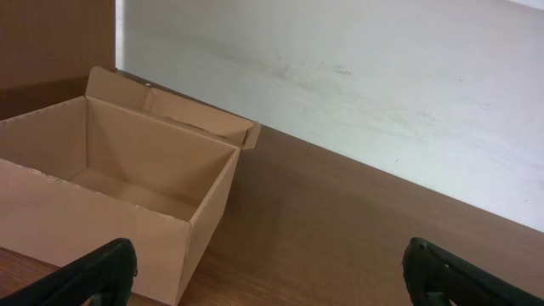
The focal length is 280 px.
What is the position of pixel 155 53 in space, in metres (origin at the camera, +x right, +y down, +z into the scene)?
(-0.283, -0.242, 0.658)

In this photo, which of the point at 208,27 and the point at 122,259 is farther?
the point at 208,27

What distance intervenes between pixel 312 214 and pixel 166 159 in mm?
220

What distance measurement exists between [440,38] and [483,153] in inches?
9.66

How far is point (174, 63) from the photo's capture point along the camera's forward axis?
2.147ft

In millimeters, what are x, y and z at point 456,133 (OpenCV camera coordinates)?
(367, -42, 546)

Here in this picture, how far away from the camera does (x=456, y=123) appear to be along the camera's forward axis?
0.540 metres

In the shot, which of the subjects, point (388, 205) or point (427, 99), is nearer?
point (388, 205)

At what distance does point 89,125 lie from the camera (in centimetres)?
32.6

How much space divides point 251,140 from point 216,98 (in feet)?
1.018

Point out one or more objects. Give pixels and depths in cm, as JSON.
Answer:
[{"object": "plain whitish wall", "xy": [383, 93], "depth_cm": 55.5}]

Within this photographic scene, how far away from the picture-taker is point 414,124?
56.3 cm

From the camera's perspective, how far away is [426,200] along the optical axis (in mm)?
555

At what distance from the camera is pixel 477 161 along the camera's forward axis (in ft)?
1.827

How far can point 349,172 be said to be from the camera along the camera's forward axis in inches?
22.26

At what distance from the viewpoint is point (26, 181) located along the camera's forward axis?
0.199 metres

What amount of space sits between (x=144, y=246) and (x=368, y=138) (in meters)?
0.509

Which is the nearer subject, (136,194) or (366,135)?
(136,194)
